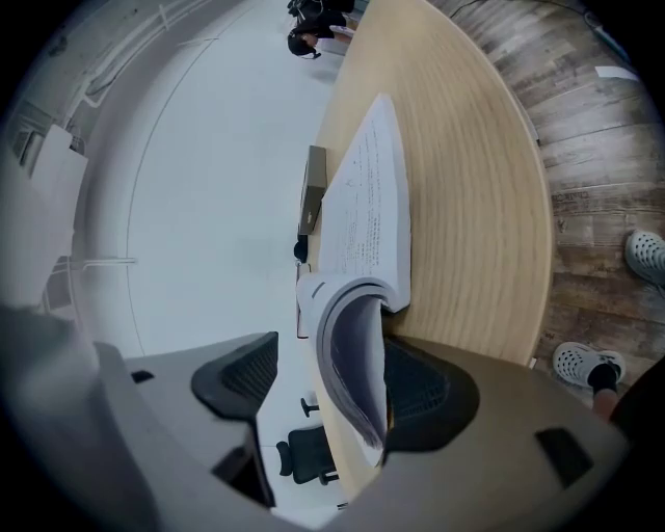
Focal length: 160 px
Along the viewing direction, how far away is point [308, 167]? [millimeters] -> 384 mm
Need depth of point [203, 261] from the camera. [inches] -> 32.5 in
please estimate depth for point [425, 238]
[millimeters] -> 83 mm
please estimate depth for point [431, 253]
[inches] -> 3.1 in
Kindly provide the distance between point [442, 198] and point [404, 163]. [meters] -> 0.047 m
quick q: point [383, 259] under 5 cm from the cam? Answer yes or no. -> No
